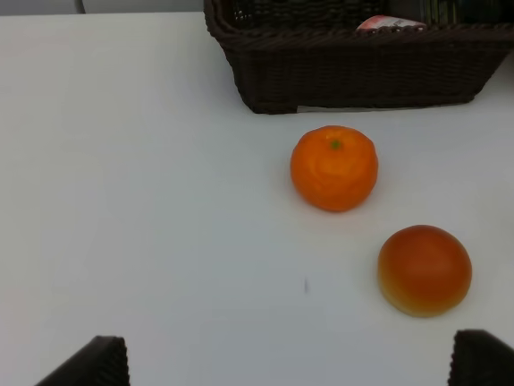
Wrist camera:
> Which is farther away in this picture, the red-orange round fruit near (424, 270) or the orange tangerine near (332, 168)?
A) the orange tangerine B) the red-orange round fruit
A) the orange tangerine
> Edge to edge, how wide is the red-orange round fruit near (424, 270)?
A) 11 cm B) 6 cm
B) 6 cm
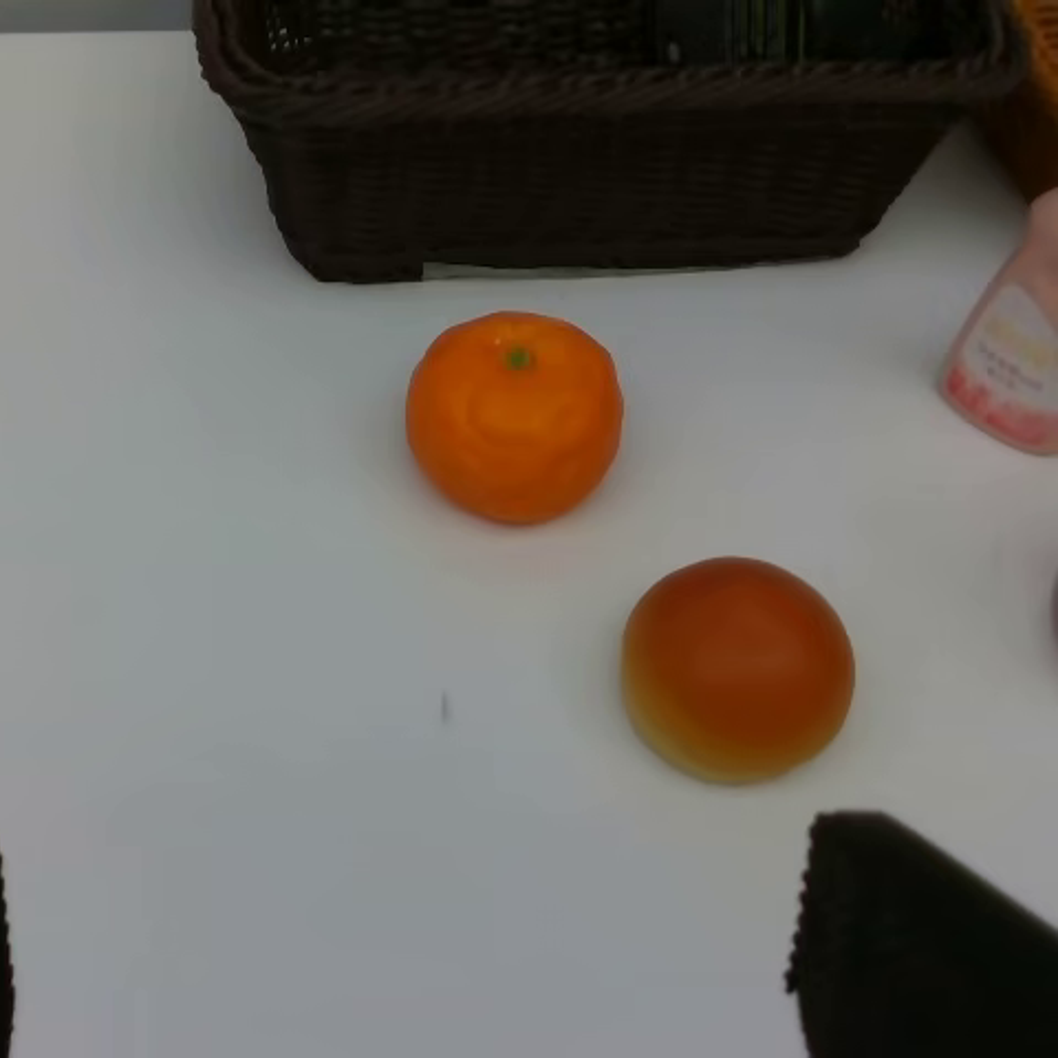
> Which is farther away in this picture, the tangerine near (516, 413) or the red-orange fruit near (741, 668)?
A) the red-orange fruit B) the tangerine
B) the tangerine
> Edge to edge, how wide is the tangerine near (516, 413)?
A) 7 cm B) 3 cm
A) 7 cm
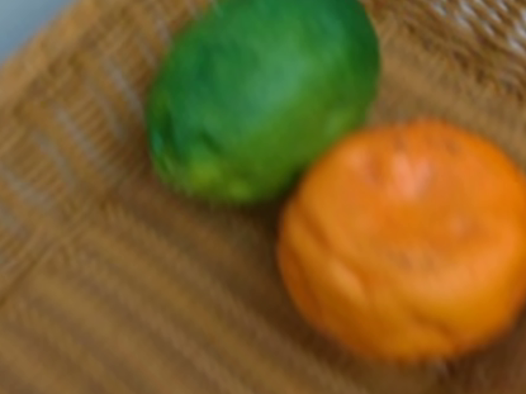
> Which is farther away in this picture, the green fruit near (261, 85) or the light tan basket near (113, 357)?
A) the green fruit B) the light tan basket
B) the light tan basket
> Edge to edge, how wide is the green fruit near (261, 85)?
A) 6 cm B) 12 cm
A) 6 cm
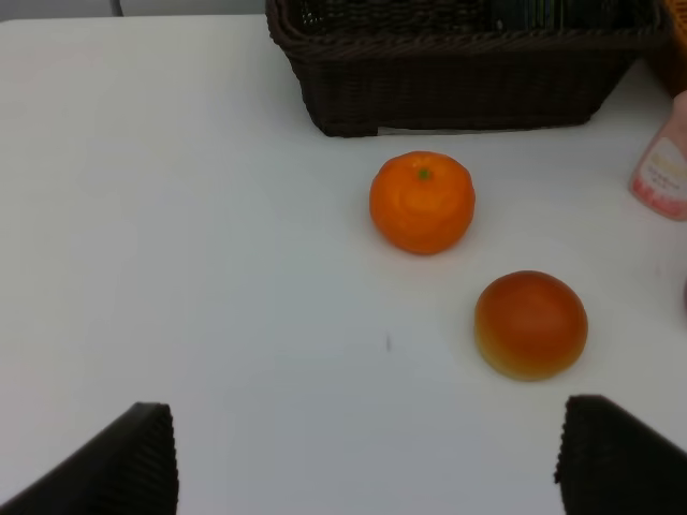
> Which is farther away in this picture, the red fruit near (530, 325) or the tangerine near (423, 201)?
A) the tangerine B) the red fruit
A) the tangerine
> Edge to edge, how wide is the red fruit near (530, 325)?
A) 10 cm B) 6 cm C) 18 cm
B) 6 cm
